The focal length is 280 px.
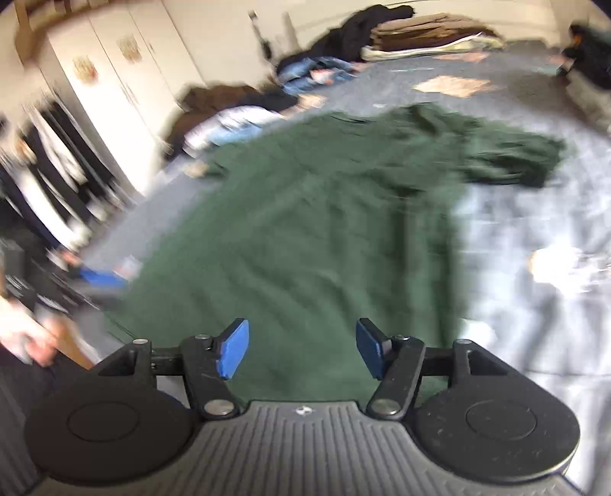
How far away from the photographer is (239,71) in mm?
2004

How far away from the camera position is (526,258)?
7.69 inches

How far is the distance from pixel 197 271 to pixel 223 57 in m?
2.45

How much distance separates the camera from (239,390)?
19.9 cm

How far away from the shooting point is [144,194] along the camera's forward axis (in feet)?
1.69

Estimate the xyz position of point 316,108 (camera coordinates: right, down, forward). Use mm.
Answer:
(30, -308, 526)

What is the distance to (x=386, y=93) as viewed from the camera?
0.49m

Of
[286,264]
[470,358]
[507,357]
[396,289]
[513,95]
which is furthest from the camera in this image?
[513,95]

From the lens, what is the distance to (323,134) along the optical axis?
1.386ft

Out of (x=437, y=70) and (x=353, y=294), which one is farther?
(x=437, y=70)

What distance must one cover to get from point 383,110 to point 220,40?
222.9 cm

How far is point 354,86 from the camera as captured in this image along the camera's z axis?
0.57 metres

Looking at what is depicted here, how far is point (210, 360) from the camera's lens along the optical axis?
0.256 ft

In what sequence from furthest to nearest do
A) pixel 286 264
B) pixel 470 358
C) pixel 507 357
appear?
1. pixel 286 264
2. pixel 507 357
3. pixel 470 358

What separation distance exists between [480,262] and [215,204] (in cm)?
32.7

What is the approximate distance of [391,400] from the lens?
60 mm

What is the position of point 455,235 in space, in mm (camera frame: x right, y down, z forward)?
(140, -20, 234)

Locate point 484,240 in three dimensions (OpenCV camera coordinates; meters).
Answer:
(0.166, -0.016, 0.221)

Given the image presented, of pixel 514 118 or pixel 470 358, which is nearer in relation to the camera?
pixel 470 358

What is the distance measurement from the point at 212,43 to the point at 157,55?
1.595 ft

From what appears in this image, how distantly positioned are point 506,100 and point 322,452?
59.8cm

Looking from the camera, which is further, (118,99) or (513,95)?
(118,99)

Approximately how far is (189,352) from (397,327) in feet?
0.53
